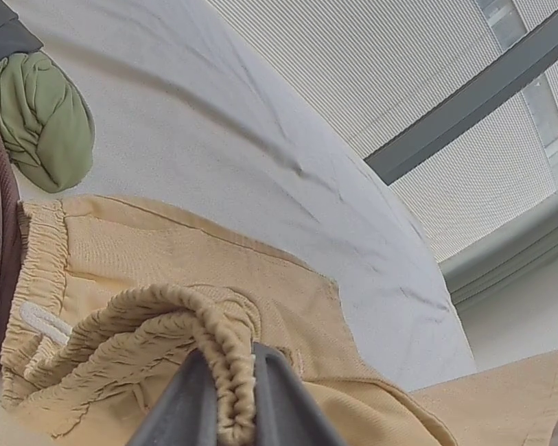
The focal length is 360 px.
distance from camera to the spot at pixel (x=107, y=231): 0.236 meters
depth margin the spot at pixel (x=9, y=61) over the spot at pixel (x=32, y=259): 0.036 meters
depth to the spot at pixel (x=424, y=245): 1.483 meters
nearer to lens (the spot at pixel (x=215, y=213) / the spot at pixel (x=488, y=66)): the spot at pixel (x=215, y=213)
